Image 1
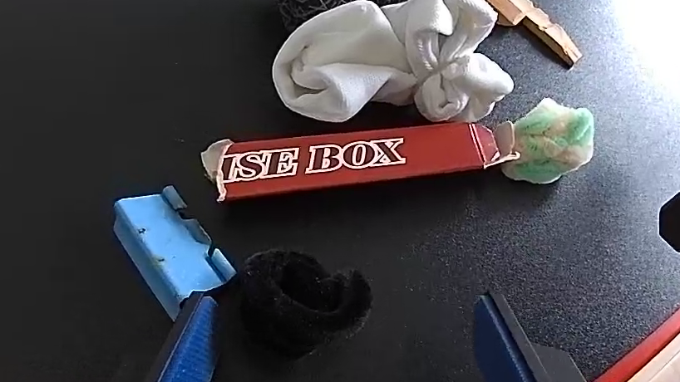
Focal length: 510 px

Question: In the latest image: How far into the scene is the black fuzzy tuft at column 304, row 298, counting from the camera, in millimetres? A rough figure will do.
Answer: 119 mm.

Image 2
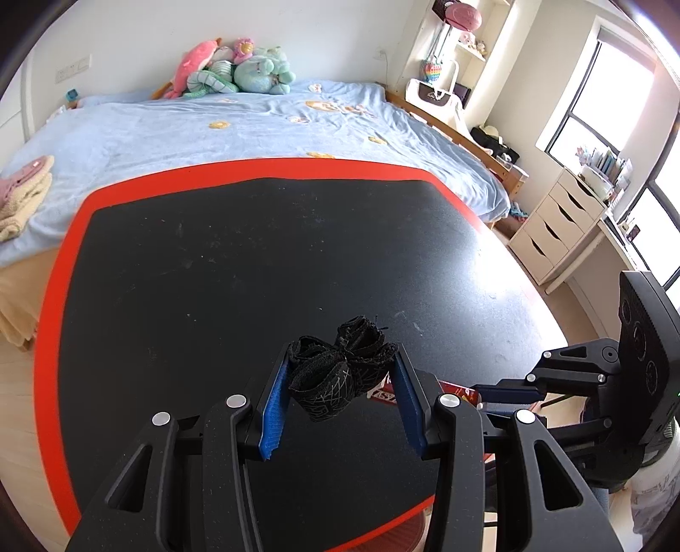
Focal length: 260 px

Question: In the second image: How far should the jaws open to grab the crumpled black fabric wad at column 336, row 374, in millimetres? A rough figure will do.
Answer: 32 mm.

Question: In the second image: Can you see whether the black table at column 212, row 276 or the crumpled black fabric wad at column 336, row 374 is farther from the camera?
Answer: The black table.

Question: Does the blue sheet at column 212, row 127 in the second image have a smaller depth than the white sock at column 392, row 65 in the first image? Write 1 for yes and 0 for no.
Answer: 0

